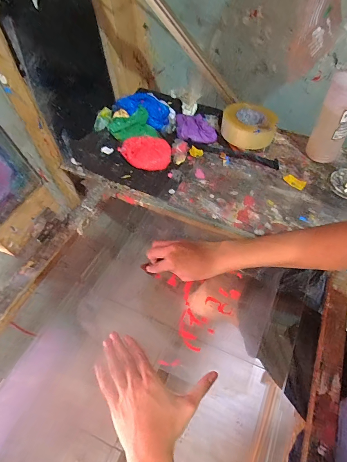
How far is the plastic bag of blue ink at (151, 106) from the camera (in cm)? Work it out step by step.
Edge pixels: (118, 99), (169, 124)
Actual size ≈ 15.8 cm
Size in the image = √((169 - 118)² + (124 - 99)²) = 57 px
Focal length ≈ 280 px
Depth = focal length × actual size / size in the image = 280 × 15.8 / 57 = 77.6 cm
